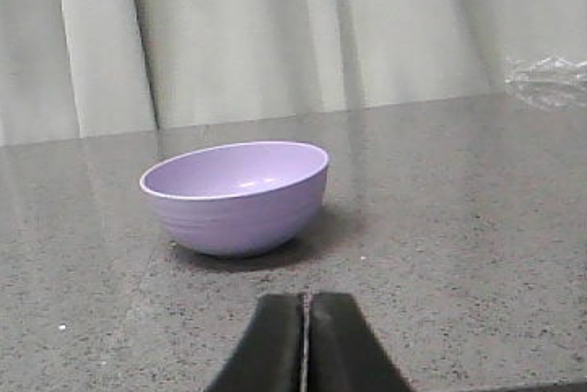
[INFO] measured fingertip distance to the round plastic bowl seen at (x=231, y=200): 39.0 centimetres.
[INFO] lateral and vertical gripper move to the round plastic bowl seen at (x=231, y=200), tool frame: Left: 4.4 centimetres; down: 14.0 centimetres.
